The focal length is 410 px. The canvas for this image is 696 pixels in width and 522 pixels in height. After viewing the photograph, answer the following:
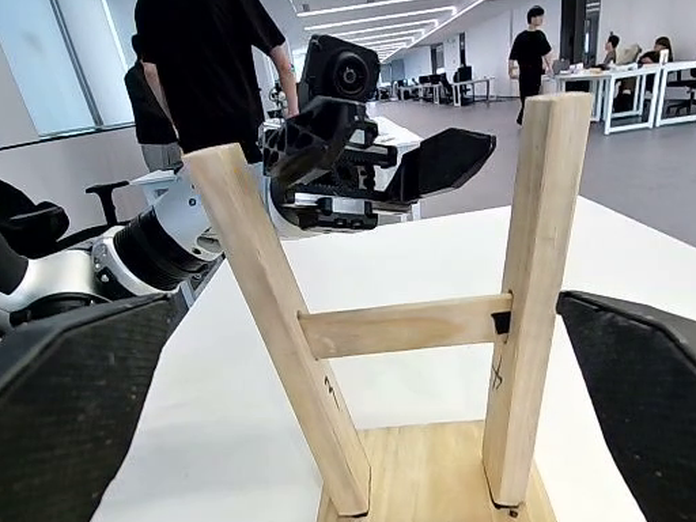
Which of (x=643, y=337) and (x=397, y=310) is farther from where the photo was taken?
(x=397, y=310)

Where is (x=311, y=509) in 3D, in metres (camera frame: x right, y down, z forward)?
(-0.024, 0.167, 0.271)

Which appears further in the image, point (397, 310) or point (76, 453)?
point (397, 310)

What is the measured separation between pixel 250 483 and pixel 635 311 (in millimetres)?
297

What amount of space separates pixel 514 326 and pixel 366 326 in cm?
7.0

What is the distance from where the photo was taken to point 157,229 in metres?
0.313

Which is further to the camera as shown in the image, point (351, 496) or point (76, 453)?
point (351, 496)

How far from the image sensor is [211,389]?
0.405m

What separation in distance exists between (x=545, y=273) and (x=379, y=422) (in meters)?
0.214

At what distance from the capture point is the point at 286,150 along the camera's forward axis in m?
0.211

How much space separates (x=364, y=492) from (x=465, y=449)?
0.262 ft

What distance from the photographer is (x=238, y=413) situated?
0.366 metres

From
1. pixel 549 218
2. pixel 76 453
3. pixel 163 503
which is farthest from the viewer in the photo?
pixel 163 503

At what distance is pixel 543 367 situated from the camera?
0.628 feet

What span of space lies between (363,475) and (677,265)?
0.490 metres

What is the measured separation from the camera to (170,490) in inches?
11.81

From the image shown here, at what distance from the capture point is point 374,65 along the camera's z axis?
0.249m

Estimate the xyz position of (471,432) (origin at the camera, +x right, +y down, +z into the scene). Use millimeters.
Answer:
(89, 124, 290)

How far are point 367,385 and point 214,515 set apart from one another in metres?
0.163

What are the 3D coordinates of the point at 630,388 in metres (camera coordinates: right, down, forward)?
(0.051, 0.023, 0.072)

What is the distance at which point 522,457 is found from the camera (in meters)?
0.212

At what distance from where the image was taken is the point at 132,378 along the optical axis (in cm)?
8.0

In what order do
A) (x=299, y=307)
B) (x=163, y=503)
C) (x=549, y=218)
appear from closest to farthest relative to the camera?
(x=549, y=218)
(x=299, y=307)
(x=163, y=503)
